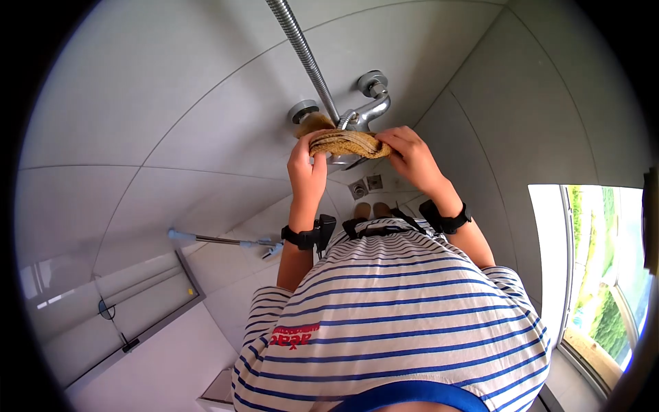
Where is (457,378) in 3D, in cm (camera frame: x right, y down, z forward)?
(10.0, 13.1, 11.6)

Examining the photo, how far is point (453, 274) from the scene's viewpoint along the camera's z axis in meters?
0.209

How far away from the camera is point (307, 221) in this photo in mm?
368

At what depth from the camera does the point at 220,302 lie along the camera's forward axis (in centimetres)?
158.2

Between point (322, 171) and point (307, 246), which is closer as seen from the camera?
point (322, 171)

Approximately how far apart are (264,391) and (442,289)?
21.1 centimetres

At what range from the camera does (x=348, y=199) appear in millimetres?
1363

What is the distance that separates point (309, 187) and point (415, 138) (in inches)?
7.62

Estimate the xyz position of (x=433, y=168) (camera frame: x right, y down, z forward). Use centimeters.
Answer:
(15.9, -8.5, 31.2)

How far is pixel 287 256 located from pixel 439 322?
0.286 metres

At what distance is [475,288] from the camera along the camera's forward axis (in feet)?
0.625

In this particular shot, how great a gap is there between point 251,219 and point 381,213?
0.899 meters

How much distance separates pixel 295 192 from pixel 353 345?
0.266 meters

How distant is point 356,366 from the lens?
5.80 inches

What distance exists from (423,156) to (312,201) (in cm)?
19.6

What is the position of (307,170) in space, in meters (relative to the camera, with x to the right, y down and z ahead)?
(-0.046, -0.080, 0.325)

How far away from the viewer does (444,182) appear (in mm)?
320

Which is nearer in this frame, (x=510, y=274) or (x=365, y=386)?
(x=365, y=386)

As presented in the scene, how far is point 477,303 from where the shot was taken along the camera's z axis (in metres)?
0.175

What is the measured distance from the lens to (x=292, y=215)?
0.373 m
